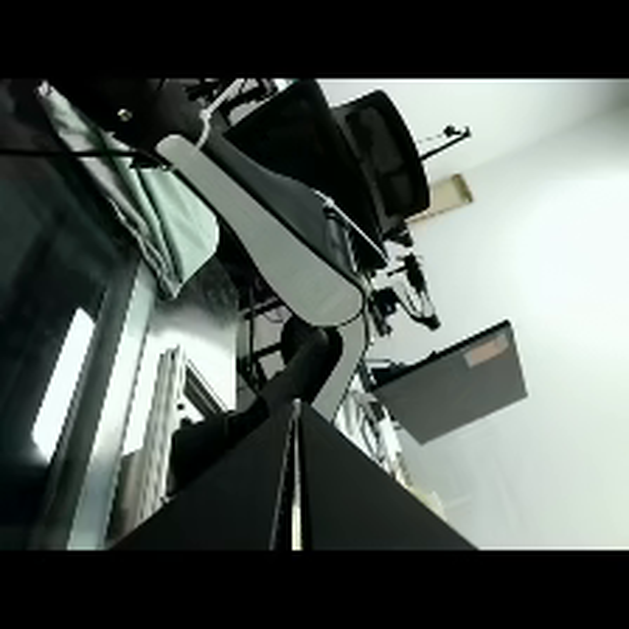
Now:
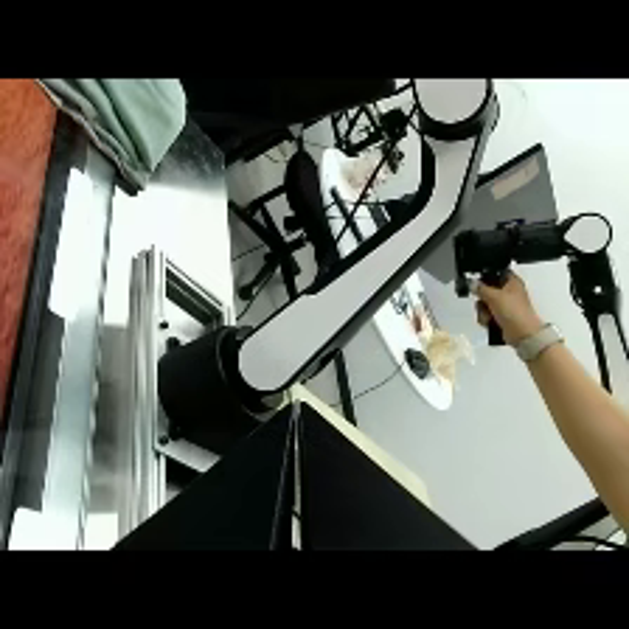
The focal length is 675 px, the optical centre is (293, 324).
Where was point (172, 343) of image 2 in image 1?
[185, 422]
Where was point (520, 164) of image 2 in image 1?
[490, 336]
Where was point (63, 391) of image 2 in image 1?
[99, 437]
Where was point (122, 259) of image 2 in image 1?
[152, 351]
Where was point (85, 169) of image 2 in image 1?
[135, 277]
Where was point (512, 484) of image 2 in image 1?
out of view
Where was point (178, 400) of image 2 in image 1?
[186, 465]
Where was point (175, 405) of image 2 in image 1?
[183, 470]
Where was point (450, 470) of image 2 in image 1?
out of view
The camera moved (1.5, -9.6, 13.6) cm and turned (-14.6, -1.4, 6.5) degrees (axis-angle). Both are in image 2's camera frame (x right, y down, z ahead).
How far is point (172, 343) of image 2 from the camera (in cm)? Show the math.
Same point in image 1: (185, 422)
Lens distortion: small
Without the rotation = (185, 422) rotated by (14.6, 1.4, -6.5) degrees = (204, 260)
Shift in y = 260 − 343 = -83 px
Pixels from centre = 260 − 324 = -64 px
Depth = (focal length × move down − pixels from centre × move ahead) ÷ shift = (675 × (-9.6) − (-64) × 13.6) ÷ (-83) = (-6480 − (-870.4)) ÷ (-83) = -5609.6 ÷ (-83) = 67.6 cm
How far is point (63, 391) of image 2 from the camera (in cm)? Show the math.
Same point in image 1: (99, 437)
Lens distortion: small
Without the rotation = (99, 437) rotated by (14.6, 1.4, -6.5) degrees = (123, 284)
Shift in y = 284 − 391 = -107 px
Pixels from centre = 284 − 324 = -40 px
Depth = (focal length × move down − pixels from centre × move ahead) ÷ shift = (675 × (-9.6) − (-40) × 13.6) ÷ (-107) = (-6480 − (-544)) ÷ (-107) = -5936 ÷ (-107) = 55.5 cm
